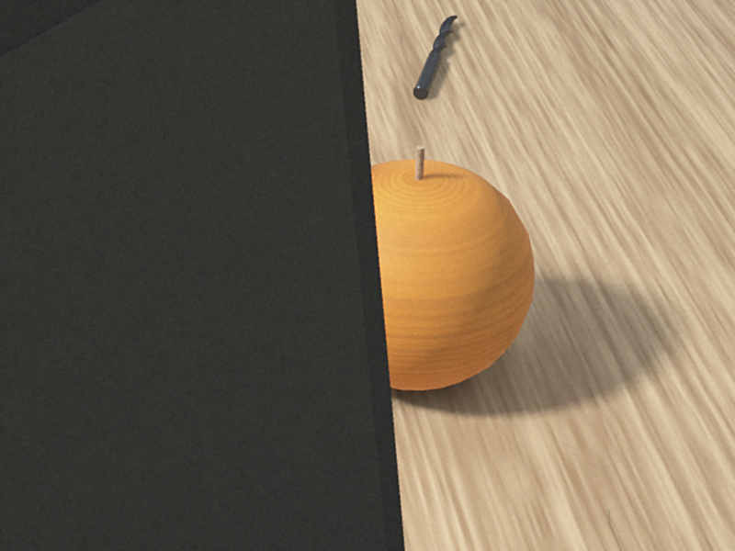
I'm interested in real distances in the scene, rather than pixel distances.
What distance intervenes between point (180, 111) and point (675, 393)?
275 millimetres

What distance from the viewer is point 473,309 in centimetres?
48.7

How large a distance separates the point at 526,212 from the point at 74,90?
0.37m

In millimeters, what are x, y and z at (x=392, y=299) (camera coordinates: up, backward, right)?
(-7, -483, 7)

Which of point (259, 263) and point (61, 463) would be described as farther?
point (259, 263)

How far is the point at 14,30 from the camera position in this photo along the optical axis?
248 mm

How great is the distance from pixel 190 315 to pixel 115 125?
1.69 inches

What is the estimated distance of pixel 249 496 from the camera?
1.082 ft

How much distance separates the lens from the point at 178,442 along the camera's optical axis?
0.30 metres

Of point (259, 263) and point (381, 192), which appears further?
point (381, 192)

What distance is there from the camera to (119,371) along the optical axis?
0.28 m

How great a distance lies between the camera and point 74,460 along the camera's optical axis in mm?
279

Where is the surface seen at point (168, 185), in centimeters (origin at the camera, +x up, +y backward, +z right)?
(1.5, -28.8, -3.3)

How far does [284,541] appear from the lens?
0.34m

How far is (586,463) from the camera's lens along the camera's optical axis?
49.4cm

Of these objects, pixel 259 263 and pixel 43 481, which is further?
pixel 259 263

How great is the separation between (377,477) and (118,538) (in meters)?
0.10

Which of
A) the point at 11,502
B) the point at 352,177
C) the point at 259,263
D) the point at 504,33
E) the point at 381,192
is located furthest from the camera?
the point at 504,33

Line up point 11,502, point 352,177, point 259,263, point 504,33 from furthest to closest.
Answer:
point 504,33, point 352,177, point 259,263, point 11,502

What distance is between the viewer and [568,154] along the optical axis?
65.1cm

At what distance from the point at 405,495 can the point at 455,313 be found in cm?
5.3

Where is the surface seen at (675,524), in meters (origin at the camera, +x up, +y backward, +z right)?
(-0.068, -0.472, 0.085)
